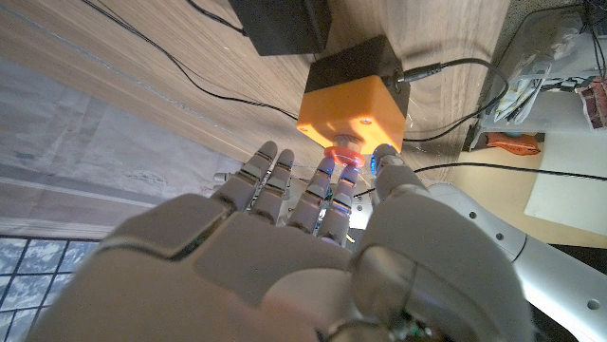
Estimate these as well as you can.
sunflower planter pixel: Not in frame
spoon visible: No
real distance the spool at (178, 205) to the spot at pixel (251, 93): Can't see any spool
